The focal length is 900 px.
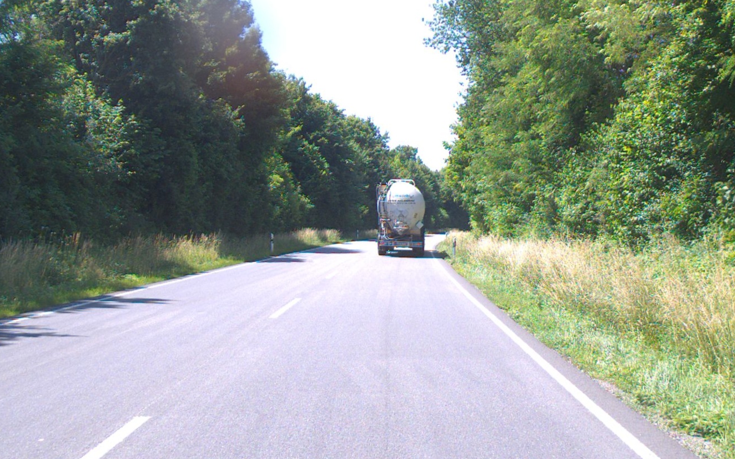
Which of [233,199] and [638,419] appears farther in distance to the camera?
[233,199]

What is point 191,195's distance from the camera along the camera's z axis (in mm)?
45190

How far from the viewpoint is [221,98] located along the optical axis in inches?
2080

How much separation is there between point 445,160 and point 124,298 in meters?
48.7

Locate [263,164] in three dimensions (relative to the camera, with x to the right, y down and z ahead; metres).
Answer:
(-6.71, -4.02, 58.52)

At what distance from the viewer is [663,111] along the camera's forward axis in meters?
20.0

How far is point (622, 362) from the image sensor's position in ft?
32.3

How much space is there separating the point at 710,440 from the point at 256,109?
47015 millimetres

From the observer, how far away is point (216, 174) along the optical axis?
5062 cm

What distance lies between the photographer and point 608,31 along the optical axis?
918 inches

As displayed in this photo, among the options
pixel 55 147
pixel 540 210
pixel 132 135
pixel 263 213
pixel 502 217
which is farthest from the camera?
pixel 263 213

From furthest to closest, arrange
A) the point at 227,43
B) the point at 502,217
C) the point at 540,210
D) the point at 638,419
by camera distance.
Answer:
the point at 227,43, the point at 502,217, the point at 540,210, the point at 638,419

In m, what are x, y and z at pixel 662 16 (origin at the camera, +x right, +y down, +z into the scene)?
(7.22, -4.97, 21.65)

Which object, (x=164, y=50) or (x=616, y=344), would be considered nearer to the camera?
(x=616, y=344)

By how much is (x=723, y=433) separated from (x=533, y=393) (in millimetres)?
1908

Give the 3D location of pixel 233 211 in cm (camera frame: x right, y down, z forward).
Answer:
(-796, -101, 5387)

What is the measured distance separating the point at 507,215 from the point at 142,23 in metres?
19.5

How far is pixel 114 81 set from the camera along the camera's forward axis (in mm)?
40618

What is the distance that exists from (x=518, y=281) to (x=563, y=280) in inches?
177

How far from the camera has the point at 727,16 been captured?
1533 centimetres

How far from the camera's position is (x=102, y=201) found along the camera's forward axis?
35.5 meters

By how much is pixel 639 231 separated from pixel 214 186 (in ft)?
108
